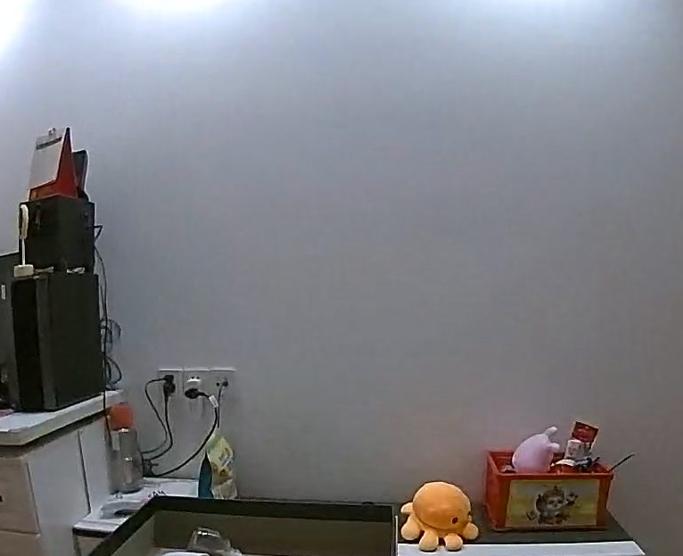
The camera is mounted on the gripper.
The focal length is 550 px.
From this vantage point, how far off is pixel (531, 526) in m?
1.23
What's the depth to pixel (185, 179) in m?
1.59
Say the depth of pixel (318, 19). Measure in m.
1.58
Find the distance between pixel (621, 212) and pixel (185, 179). Measure in m.
1.27
Is distance camera to pixel (276, 136) smaller than 4 m? Answer yes or no.
Yes
Tell me the distance between pixel (276, 136) and pixel (643, 474). Measure in m.
1.47
Compute the depth of pixel (661, 219) in camera coordinates. Measure in m.
1.45
